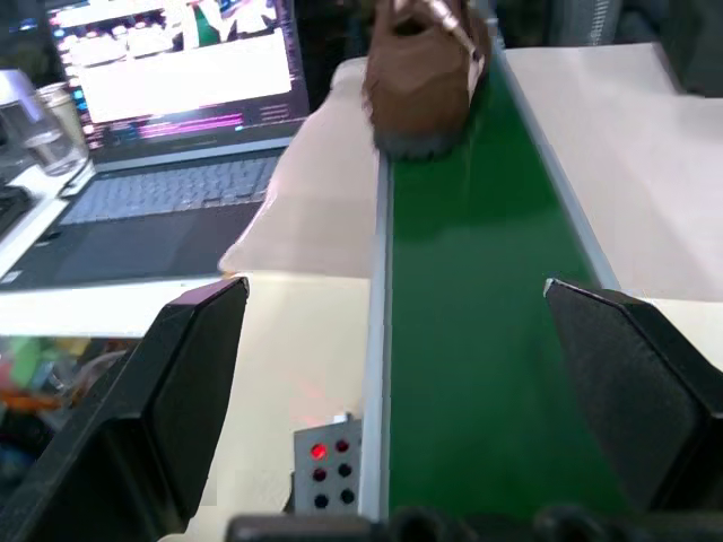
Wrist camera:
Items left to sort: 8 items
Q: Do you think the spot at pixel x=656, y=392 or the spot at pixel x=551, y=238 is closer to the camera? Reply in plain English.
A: Going with the spot at pixel x=656, y=392.
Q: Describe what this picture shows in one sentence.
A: Two black gripper fingers reach over a green conveyor-like strip with a brown shoe at its far end, beside a table with an open laptop.
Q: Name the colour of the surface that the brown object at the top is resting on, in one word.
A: Green
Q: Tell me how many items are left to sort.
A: There are 8 items left to sort.
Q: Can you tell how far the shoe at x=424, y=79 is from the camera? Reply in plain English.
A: The camera is 226 millimetres from the shoe at x=424, y=79.
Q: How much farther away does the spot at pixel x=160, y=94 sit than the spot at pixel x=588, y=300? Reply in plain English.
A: Estimated 479 millimetres.
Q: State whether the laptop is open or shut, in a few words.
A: It is open.
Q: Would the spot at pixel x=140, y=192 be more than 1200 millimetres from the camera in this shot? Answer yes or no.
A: no
